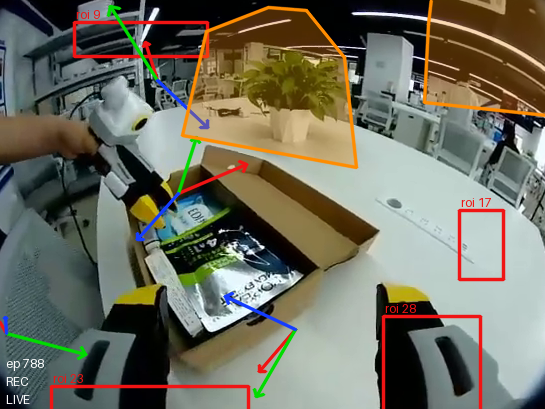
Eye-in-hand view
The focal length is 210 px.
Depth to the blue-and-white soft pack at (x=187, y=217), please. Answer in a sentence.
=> From the lens, the blue-and-white soft pack at (x=187, y=217) is about 33.3 centimetres away.
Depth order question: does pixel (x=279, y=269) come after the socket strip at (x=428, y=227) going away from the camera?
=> Nope
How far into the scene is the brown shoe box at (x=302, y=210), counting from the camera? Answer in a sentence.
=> The brown shoe box at (x=302, y=210) sits 38.3 centimetres from the camera.
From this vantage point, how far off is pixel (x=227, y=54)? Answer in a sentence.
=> The distance from the camera to pixel (x=227, y=54) is 582.5 centimetres.
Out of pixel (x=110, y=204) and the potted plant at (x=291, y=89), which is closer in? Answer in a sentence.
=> Depth-wise, of pixel (x=110, y=204) and the potted plant at (x=291, y=89), the nearer is pixel (x=110, y=204).
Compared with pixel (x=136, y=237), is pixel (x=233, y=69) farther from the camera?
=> Yep
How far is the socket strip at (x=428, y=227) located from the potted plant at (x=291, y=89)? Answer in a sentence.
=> From the socket strip at (x=428, y=227) to the potted plant at (x=291, y=89) it is 52.2 centimetres.
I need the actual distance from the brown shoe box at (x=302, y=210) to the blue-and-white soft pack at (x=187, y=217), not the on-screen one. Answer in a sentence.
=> Measured point to point, the brown shoe box at (x=302, y=210) and the blue-and-white soft pack at (x=187, y=217) are 20.3 centimetres apart.
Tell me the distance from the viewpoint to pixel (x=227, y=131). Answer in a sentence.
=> Measured from the camera, pixel (x=227, y=131) is 85.0 centimetres away.
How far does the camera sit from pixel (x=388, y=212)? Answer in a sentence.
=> Pixel (x=388, y=212) is at a depth of 42.3 centimetres.
